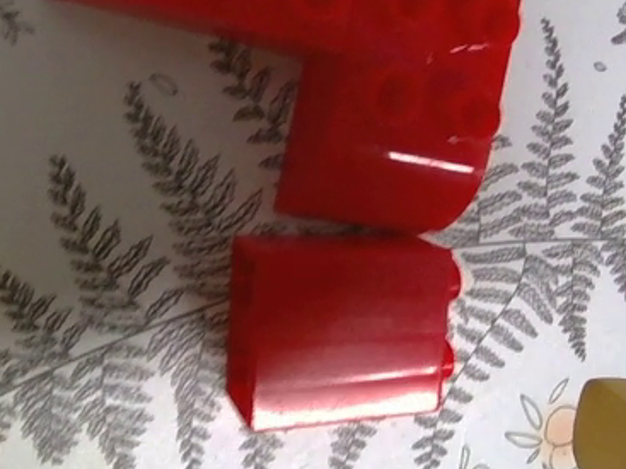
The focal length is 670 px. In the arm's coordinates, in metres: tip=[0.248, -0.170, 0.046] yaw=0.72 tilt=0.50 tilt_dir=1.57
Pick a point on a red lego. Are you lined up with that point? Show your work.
Red lego: pixel (340, 318)
Going straight down, the gripper lands at: (244, 365)
Offset right in the picture ≈ 0.017 m
Offset up in the picture ≈ 0.007 m
Picture right, in the arm's axes = (cos(yaw), sin(yaw)) = (cos(0.72), sin(0.72)) = (0.752, 0.659)
Picture up, in the arm's axes = (-sin(yaw), cos(yaw)) = (-0.659, 0.752)
Move = offset right · picture right + offset up · picture up = 0.017 · (0.752, 0.659) + 0.007 · (-0.659, 0.752) = (0.008, 0.016) m
New position = tip + move = (0.248, -0.170) + (0.008, 0.016) = (0.256, -0.154) m
Length of the move = √(0.008² + 0.016²) = 0.018 m
Lined up (within 0.02 m)? 0.018 < 0.02, so yes
